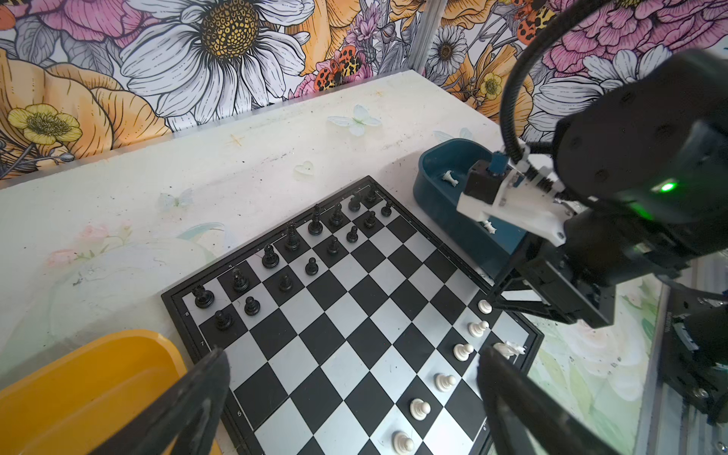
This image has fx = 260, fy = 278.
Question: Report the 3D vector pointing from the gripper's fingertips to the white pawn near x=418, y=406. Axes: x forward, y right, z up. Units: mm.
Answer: 152, 62, -118

